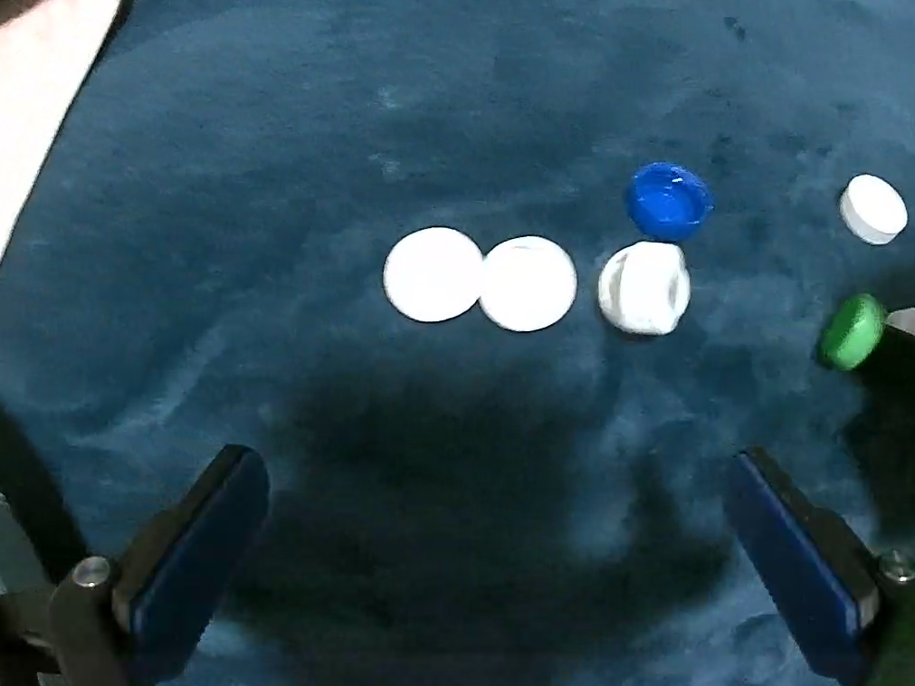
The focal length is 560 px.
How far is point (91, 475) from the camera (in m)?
0.17
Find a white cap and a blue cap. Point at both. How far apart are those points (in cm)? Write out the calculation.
White cap: pixel (531, 285), depth ≈ 18.3 cm
Blue cap: pixel (667, 199), depth ≈ 20.1 cm
Difference in the image plane ≈ 6.1 cm
Depth difference = 20.1 - 18.3 = 1.8 cm
Total distance = sqrt(difference in the image plane^2 + depth difference^2) = sqrt(6.1^2 + 1.8^2) = 6.4 cm
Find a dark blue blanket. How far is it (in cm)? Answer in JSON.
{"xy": [496, 628], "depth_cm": 16.0}
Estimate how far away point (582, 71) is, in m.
0.24
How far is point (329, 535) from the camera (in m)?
0.17
